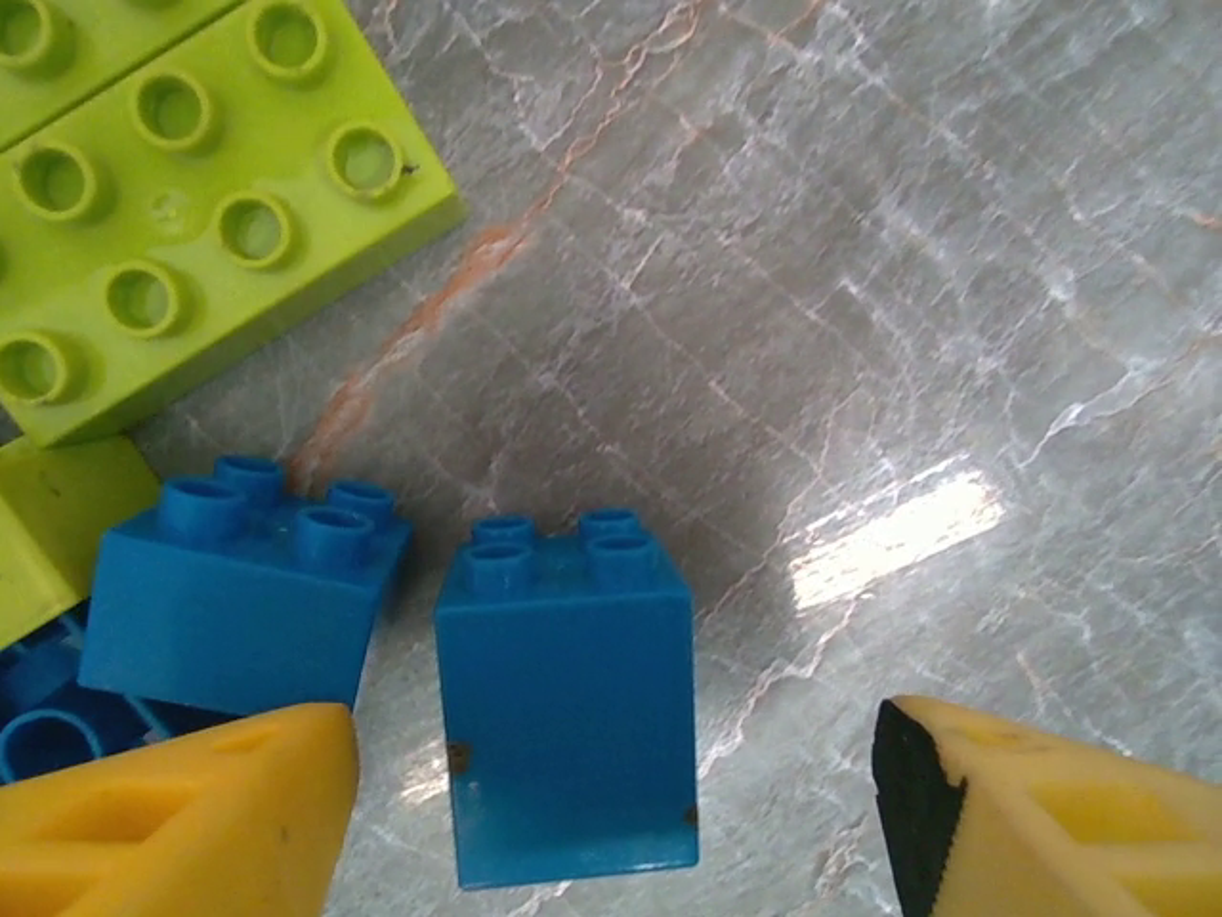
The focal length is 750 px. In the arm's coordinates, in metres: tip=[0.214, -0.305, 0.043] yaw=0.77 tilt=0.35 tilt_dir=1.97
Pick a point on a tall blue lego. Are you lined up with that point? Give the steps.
Tall blue lego: at (569, 717)
Where the gripper would land: (611, 738)
Offset right in the picture ≈ -0.005 m
Offset up in the picture ≈ 0.003 m
Picture right, in the arm's axes = (cos(yaw), sin(yaw)) = (cos(0.77), sin(0.77)) = (0.718, 0.696)
Picture up, in the arm's axes = (-sin(yaw), cos(yaw)) = (-0.696, 0.718)
Move = offset right * picture right + offset up * picture up = -0.005 * (0.718, 0.696) + 0.003 * (-0.696, 0.718) = (-0.006, -0.001) m
Goal = tip + move = (0.214, -0.305) + (-0.006, -0.001) = (0.208, -0.306) m
Length of the move = sqrt((-0.006)^2 + (-0.001)^2) = 0.006 m
Lined up (within 0.02 m)? 0.006 < 0.02, so yes
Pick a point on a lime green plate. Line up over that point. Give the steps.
Lime green plate: at (201, 201)
Where the gripper would land: (611, 738)
Offset right in the picture ≈ -0.048 m
Offset up in the picture ≈ 0.067 m
Picture right, in the arm's axes = (cos(yaw), sin(yaw)) = (cos(0.77), sin(0.77)) = (0.718, 0.696)
Picture up, in the arm's axes = (-sin(yaw), cos(yaw)) = (-0.696, 0.718)
Move = offset right * picture right + offset up * picture up = -0.048 * (0.718, 0.696) + 0.067 * (-0.696, 0.718) = (-0.081, 0.015) m
Goal = tip + move = (0.214, -0.305) + (-0.081, 0.015) = (0.133, -0.290) m
Length of the move = sqrt((-0.081)^2 + 0.015^2) = 0.082 m
Lined up already (within 0.02 m)? 0.082 >= 0.02, so no
